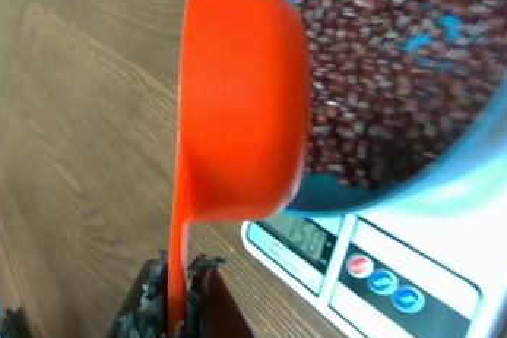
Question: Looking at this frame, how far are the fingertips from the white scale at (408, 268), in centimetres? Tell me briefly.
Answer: My estimate: 17.2 cm.

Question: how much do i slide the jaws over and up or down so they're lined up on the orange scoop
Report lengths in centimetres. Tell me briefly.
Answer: Just 1.1 cm to the right and 2.5 cm up.

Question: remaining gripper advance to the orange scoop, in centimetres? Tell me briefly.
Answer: Roughly 1.8 cm.

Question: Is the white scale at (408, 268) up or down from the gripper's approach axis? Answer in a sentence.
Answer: For pointing at the white scale at (408, 268), the required vertical shift in the gripper's frame is down.

